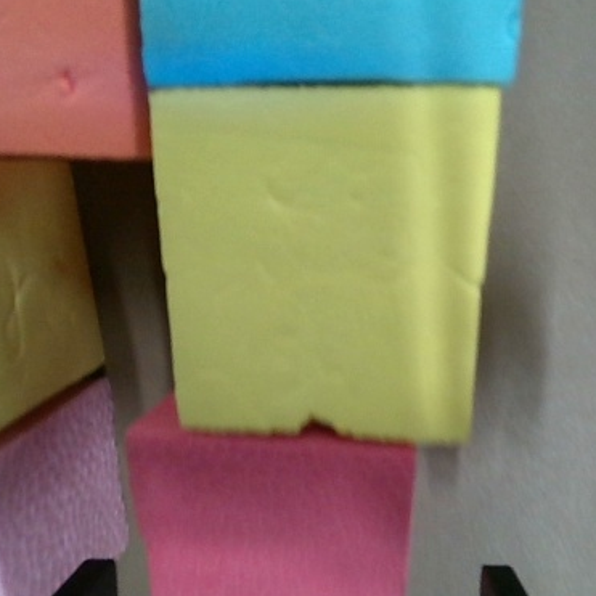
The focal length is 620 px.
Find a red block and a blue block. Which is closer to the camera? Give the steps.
Red block: at (278, 564), depth ≈ 12.9 cm
Blue block: at (331, 28), depth ≈ 9.6 cm
Depths: 9.6 < 12.9
Closer to the camera: blue block
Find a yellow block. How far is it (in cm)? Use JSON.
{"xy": [322, 257], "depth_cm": 10.8}
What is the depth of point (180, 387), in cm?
12.0
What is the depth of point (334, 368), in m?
0.115
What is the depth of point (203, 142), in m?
0.104
